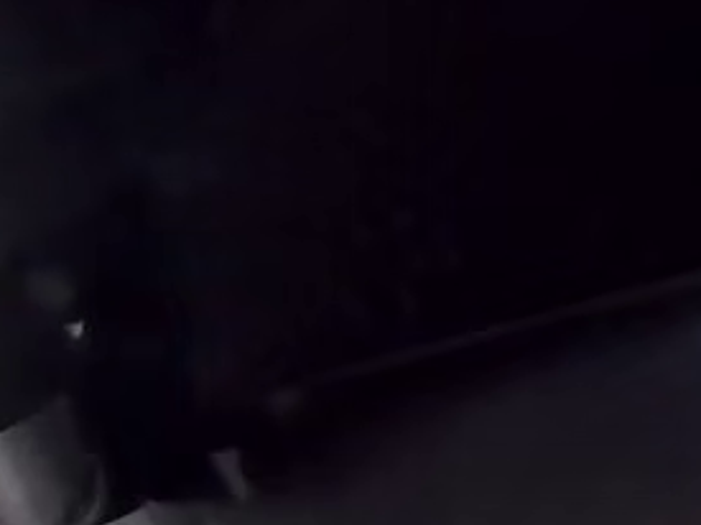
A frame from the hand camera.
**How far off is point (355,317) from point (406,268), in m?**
0.015

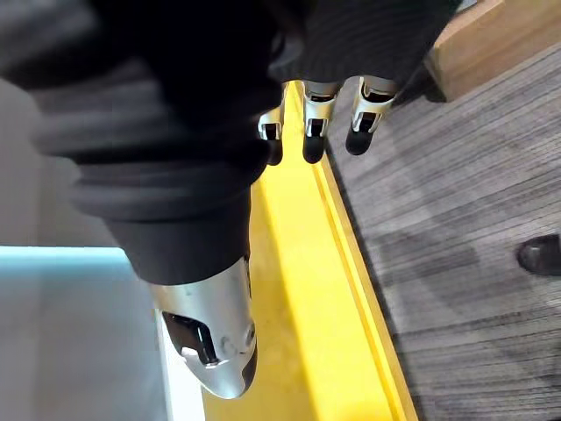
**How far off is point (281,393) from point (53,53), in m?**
0.546

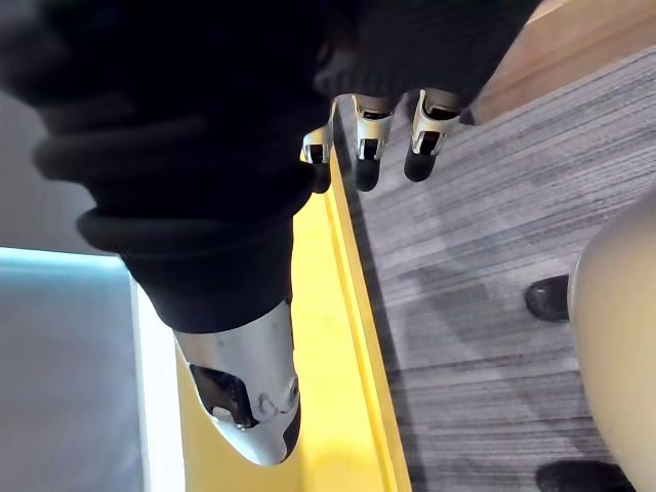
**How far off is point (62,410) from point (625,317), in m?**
1.079

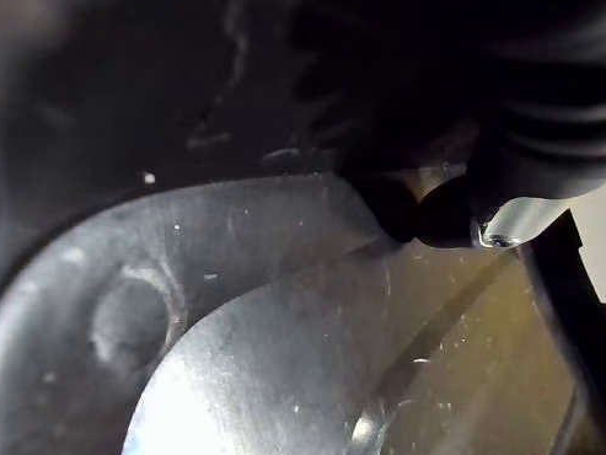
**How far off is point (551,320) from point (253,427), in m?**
0.118

